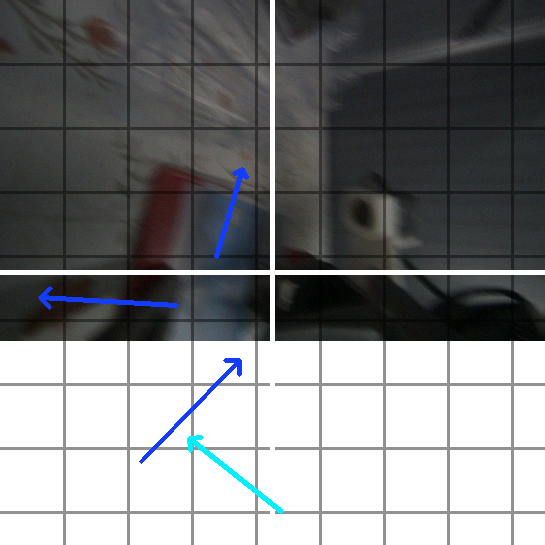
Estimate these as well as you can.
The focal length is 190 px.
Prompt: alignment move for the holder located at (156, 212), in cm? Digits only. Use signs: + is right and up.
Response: [-5.3, +3.3]

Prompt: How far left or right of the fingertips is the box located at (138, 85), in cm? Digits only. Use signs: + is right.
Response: -6.2

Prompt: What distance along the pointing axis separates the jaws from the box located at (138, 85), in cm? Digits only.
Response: 3.3

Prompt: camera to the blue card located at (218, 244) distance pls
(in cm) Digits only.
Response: 11.3

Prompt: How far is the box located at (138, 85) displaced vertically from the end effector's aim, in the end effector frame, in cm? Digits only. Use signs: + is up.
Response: +8.1

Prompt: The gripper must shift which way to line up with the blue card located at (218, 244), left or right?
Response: left

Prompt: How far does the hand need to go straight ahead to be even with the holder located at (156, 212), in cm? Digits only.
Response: 0.7

